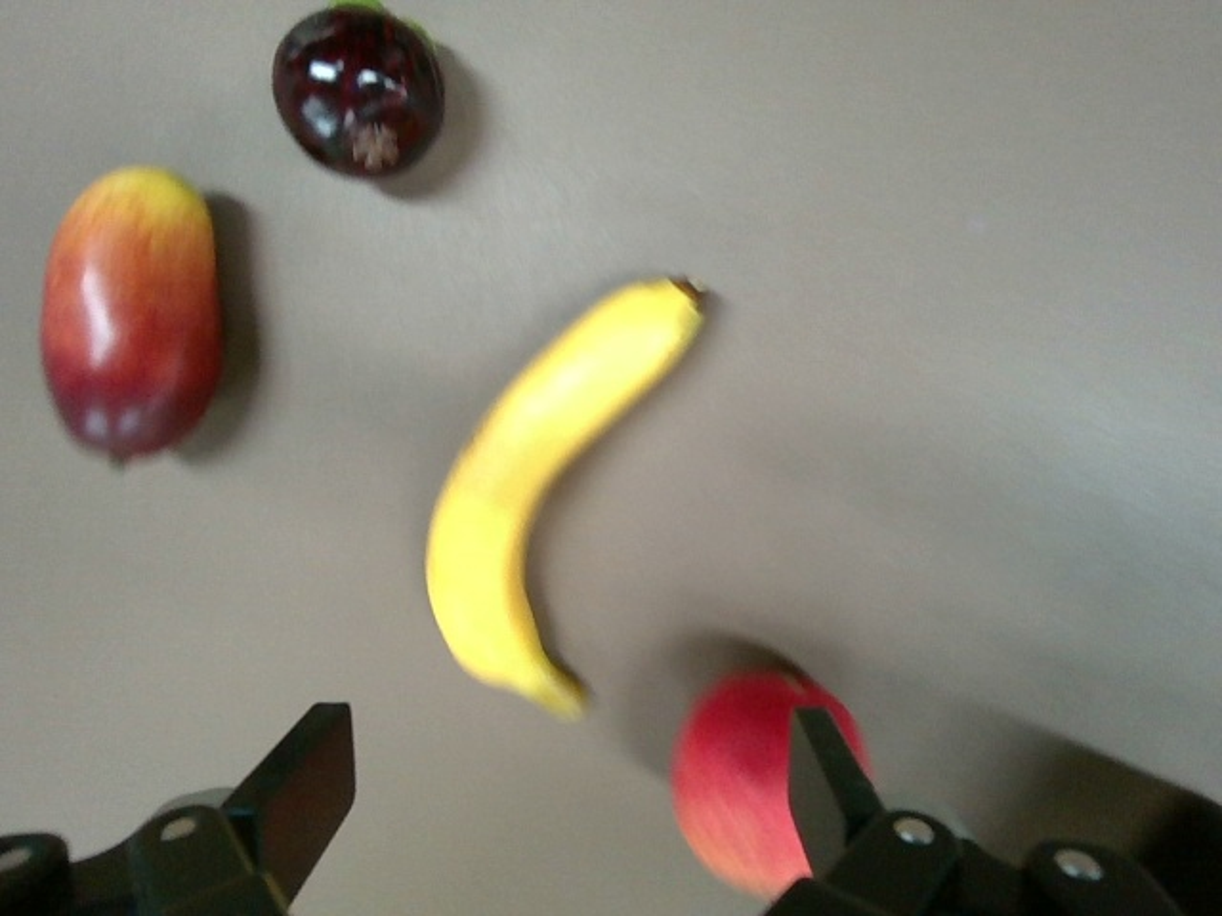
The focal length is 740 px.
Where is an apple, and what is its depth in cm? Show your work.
Pixel: (732, 749)
Opposite edges: (707, 867), (812, 681)
Size in the image = √((812 - 707)² + (867 - 681)²) = 214 px
Physical size ≈ 7.9 cm
Depth = focal length · physical size / size in the image = 740 · 7.9 / 214 = 27.3 cm
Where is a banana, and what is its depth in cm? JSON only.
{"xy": [617, 352], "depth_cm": 27.4}
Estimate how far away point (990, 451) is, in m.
0.290
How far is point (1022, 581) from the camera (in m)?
0.296
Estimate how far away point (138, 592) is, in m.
0.367
